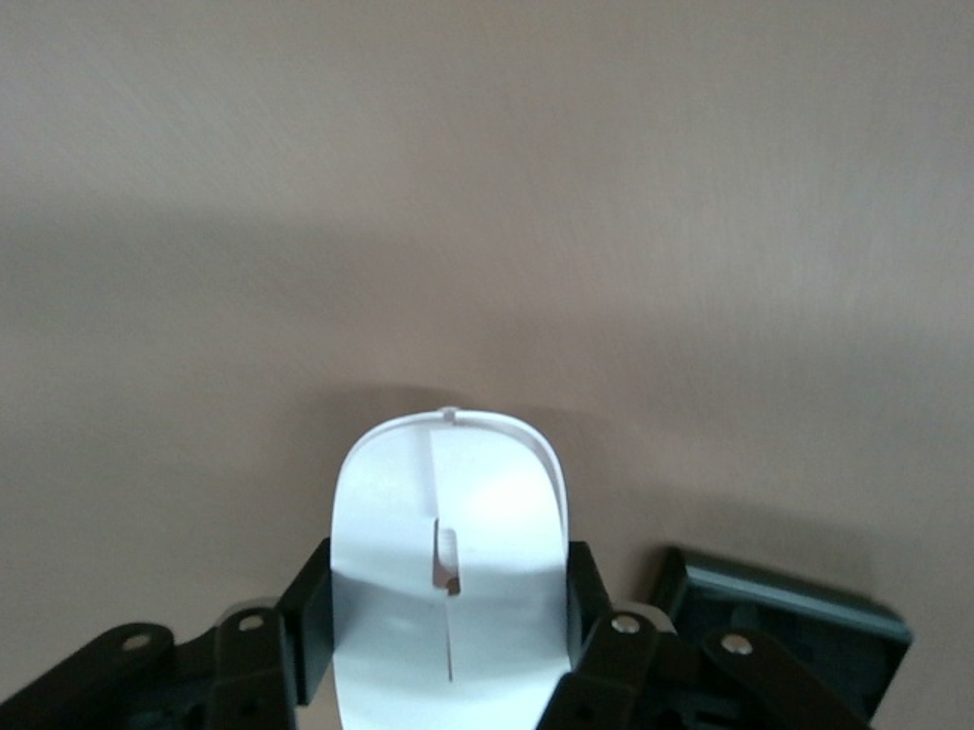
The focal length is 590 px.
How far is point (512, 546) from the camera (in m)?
0.143
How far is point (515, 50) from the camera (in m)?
0.148
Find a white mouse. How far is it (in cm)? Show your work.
Position in the image: (451, 516)
Edges: (332, 570), (565, 568)
Apparent size = √((565 - 332)² + (570 - 568)²) = 233 px
Physical size ≈ 5.7 cm
Depth = focal length × physical size / apparent size = 590 × 5.7 / 233 = 14.4 cm
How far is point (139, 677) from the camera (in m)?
0.099
